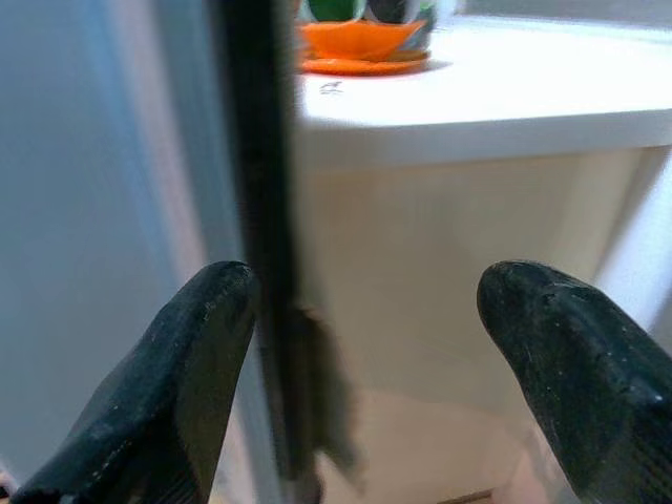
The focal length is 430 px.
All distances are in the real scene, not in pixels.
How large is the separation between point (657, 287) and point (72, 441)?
46.2 cm

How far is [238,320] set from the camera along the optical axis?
0.089 m

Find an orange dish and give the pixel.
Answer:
(357, 39)

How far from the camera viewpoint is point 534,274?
0.274 ft

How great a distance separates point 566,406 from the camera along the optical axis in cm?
7.2

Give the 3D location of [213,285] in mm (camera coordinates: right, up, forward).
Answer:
(-24, -7, 84)

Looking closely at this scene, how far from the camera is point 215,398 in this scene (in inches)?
2.89

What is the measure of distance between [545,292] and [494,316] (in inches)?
0.81

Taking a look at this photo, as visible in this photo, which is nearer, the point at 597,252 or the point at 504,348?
the point at 504,348

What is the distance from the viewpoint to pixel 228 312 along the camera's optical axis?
3.26 inches

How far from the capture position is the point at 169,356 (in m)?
0.063

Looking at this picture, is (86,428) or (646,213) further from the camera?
(646,213)

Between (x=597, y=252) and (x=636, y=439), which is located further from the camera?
(x=597, y=252)

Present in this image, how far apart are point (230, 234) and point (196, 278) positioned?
0.166 ft

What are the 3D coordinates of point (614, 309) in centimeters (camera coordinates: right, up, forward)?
(4.5, -1.0, 6.8)

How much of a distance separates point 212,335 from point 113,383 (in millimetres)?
17

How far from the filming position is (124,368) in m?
0.063

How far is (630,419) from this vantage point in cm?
5.8
